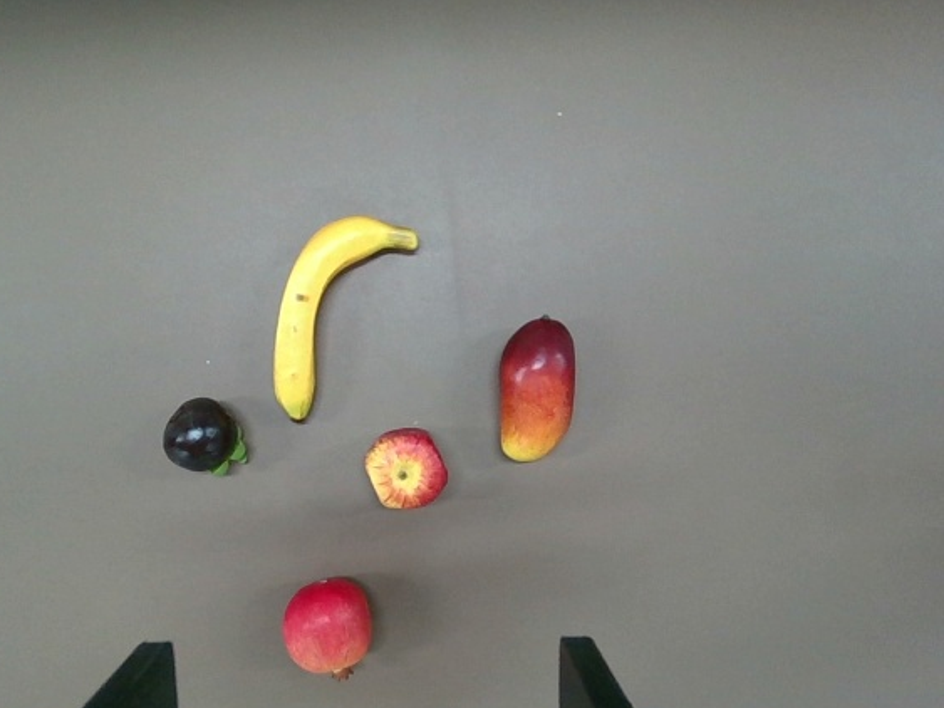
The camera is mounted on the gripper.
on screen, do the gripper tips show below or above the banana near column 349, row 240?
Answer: Below.
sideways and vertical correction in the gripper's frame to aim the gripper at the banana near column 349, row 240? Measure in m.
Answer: Left by 0.042 m / up by 0.166 m.
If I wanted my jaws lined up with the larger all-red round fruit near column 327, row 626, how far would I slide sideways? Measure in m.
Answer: Left by 0.061 m.
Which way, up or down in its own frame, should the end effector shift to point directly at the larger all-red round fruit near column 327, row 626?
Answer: Down.
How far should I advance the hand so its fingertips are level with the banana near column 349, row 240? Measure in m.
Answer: Approximately 0.382 m.
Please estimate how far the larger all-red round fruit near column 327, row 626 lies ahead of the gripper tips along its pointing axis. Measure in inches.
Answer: Approximately 14.2 in.
